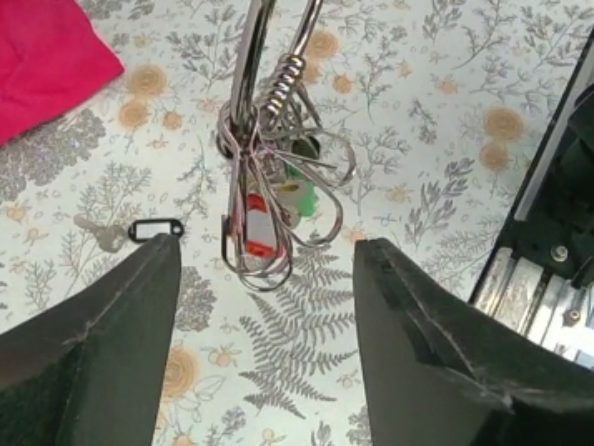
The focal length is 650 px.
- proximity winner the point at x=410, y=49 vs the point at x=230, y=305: the point at x=230, y=305
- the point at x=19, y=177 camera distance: 58.6 cm
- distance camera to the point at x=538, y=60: 67.1 cm
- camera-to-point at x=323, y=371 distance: 52.8 cm
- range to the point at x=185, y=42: 66.0 cm
